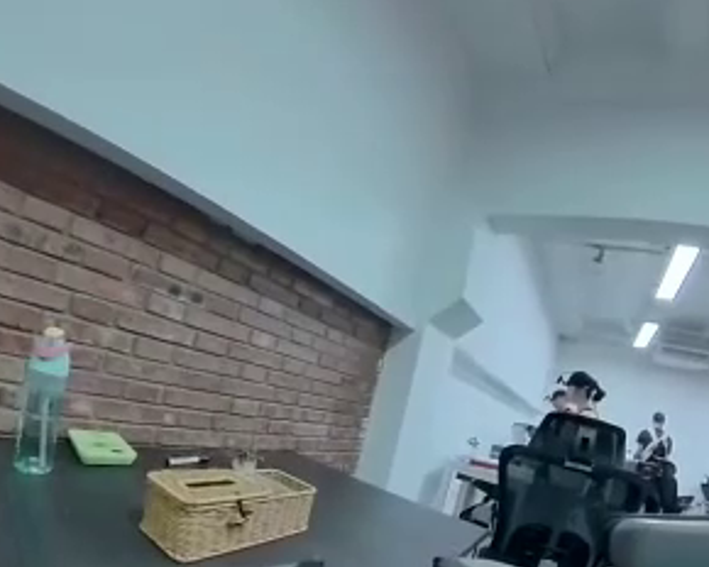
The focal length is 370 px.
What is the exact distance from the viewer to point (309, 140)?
3.982ft

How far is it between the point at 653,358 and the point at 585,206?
479.8cm

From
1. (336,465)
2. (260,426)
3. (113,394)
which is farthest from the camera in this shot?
(336,465)

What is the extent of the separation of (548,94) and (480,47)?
496 millimetres

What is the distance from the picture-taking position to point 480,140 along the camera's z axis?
2167 mm

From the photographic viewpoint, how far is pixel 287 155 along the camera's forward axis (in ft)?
3.766

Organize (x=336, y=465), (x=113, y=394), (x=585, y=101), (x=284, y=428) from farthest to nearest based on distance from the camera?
(x=585, y=101) > (x=336, y=465) > (x=284, y=428) > (x=113, y=394)

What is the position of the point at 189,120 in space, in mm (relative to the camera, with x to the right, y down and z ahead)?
(-402, -411, 890)

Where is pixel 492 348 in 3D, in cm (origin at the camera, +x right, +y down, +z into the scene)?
(111.7, 49.6, 282.4)

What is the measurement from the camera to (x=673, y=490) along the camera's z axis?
230.8 cm

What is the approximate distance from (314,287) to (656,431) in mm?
4011

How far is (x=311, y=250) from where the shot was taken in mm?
1244

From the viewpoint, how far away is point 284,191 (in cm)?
114.5

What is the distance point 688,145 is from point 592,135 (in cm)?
49.6

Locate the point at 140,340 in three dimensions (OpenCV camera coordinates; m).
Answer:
(-0.575, 0.131, 0.925)

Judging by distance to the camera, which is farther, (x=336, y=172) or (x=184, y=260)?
(x=336, y=172)

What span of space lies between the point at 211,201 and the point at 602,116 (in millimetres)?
2026

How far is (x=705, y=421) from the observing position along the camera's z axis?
3814mm

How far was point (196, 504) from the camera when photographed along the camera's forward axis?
43.5 centimetres

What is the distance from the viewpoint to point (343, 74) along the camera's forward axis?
132.6 centimetres

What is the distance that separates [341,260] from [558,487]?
1.104 m

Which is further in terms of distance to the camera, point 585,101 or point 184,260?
point 585,101

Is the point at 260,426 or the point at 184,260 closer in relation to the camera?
the point at 184,260
